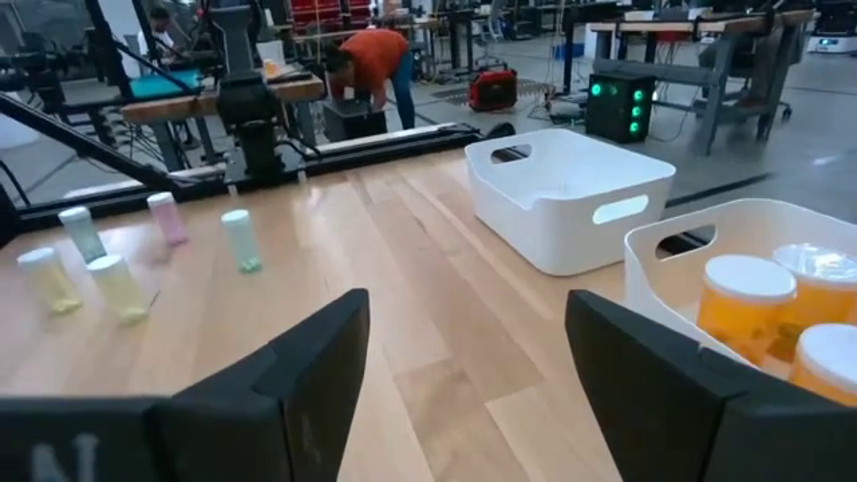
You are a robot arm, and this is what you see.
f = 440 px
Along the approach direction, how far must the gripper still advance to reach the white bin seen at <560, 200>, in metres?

0.244

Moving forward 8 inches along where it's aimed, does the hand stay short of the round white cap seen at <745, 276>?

No

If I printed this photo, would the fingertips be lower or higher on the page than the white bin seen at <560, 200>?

Lower

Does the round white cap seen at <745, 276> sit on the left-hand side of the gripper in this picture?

No

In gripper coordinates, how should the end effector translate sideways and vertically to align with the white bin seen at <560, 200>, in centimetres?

right: 9.6 / down: 3.5

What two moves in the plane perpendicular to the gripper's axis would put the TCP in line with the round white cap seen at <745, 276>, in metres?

right: 0.182 / down: 0.056

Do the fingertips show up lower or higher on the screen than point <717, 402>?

Higher

